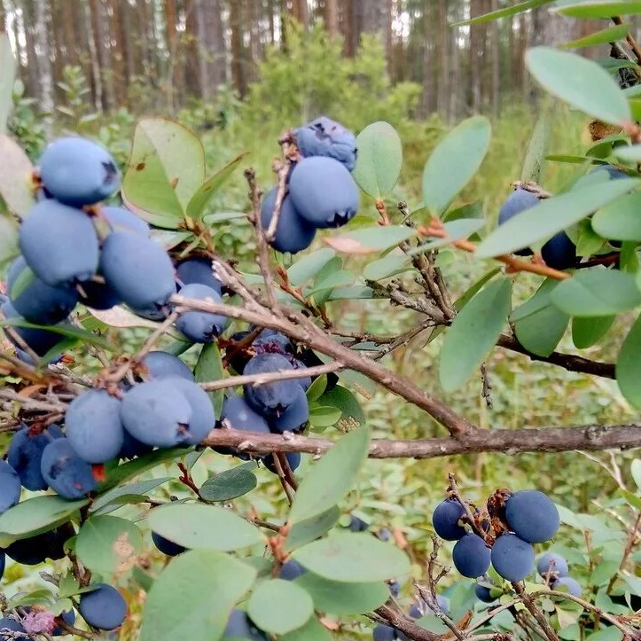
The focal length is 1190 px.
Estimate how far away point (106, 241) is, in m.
0.15
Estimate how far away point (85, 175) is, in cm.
14.1
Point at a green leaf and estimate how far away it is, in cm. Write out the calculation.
Location: (552, 214)
Edge pixels: (475, 254), (635, 180)
Size in pixels = sqrt((635 - 475)**2 + (254 - 180)**2) = 176 px
Physical size ~ 2.0 cm
Depth = focal length * physical size / size in pixels = 1190 * 2.0 / 176 = 13.5 cm
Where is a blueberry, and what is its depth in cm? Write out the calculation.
Location: (58, 242)
Edge pixels: (31, 207), (88, 278)
Size in pixels = sqrt((88 - 31)**2 + (278 - 207)**2) = 91 px
Physical size ~ 1.1 cm
Depth = focal length * physical size / size in pixels = 1190 * 1.1 / 91 = 14.4 cm
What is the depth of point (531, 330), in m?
0.20
